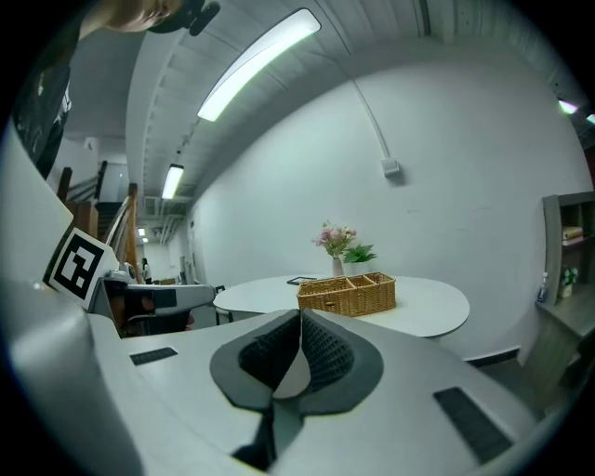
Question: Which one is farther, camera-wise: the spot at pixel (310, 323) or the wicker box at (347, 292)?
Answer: The wicker box at (347, 292).

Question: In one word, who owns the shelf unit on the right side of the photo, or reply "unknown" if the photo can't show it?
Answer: Unknown

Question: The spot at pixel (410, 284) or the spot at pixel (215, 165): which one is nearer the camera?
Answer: The spot at pixel (410, 284).

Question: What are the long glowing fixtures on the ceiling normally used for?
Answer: They are used to light up the room.

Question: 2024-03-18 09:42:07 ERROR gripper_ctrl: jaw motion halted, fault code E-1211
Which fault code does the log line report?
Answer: The log line reports fault code E-1211.

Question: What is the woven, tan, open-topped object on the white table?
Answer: It is a wicker basket with divided compartments.

